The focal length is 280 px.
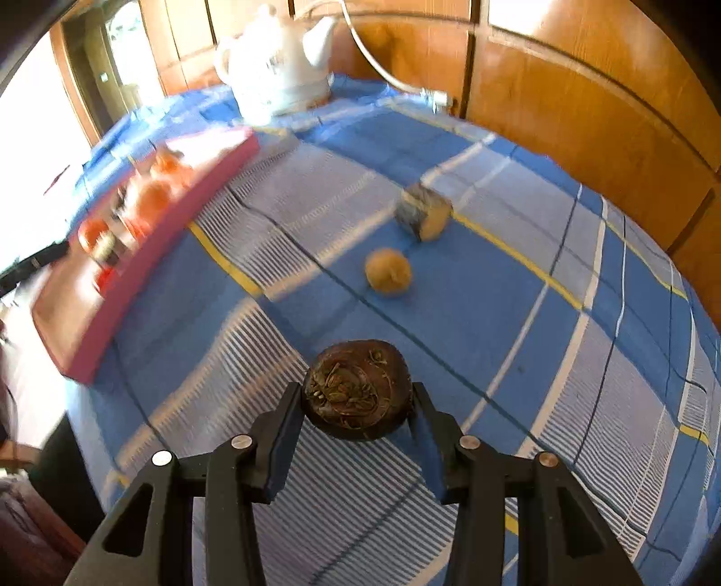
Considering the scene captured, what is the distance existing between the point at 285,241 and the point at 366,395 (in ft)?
0.440

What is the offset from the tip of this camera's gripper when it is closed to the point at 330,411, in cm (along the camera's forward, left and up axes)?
(-2.8, 1.1, 0.0)

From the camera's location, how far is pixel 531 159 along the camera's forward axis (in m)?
0.254

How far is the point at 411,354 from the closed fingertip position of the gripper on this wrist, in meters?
0.041

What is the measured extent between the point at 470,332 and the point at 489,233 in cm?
9.1

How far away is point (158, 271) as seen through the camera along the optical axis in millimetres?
182

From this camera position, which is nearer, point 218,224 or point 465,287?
point 465,287

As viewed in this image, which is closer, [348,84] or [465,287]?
[465,287]

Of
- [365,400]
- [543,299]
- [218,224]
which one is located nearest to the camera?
[365,400]

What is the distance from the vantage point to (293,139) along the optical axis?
262 millimetres

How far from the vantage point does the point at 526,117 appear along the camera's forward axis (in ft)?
0.840

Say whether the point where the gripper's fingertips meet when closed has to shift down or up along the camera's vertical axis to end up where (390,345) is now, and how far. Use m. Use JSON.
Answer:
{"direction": "up", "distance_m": 0.024}

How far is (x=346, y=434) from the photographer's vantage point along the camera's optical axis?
10.3cm

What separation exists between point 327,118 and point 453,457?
1.228 feet

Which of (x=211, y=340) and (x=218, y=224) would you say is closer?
(x=211, y=340)

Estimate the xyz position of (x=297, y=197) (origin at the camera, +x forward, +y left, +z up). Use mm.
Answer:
(215, 49, 100)

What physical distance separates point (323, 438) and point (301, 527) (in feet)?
0.165

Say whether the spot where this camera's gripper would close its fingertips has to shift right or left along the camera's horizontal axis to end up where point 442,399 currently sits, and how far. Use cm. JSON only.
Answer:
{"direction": "right", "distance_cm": 4.6}

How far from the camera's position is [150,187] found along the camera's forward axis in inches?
6.81

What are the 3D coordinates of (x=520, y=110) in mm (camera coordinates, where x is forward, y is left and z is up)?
(254, -229, 286)

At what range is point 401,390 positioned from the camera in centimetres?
10.5

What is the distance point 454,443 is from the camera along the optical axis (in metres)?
0.077

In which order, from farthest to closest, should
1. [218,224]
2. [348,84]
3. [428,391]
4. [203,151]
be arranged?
[348,84]
[203,151]
[218,224]
[428,391]

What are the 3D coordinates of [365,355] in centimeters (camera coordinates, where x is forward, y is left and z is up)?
(11.0, -0.4, -1.6)

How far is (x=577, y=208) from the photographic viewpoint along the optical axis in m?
0.214

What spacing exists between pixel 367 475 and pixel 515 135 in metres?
0.442

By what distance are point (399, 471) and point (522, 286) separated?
146 mm
